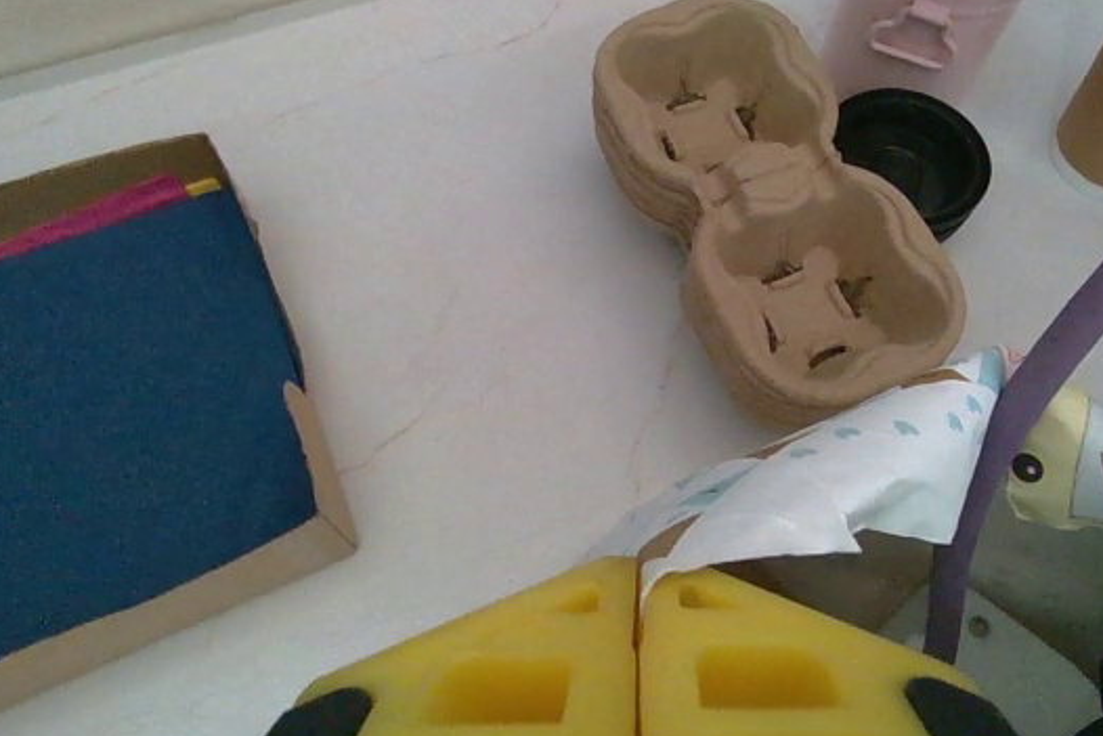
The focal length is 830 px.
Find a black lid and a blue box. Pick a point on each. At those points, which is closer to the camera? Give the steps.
Black lid: at (917, 158), depth: about 45.2 cm
Blue box: at (120, 399), depth: about 36.9 cm
Comparison: 36.9 < 45.2
Closer to the camera: blue box
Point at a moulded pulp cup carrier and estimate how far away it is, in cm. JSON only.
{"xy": [770, 210], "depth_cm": 36.5}
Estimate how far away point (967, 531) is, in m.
0.114
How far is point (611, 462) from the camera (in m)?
0.386
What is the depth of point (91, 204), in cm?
40.1
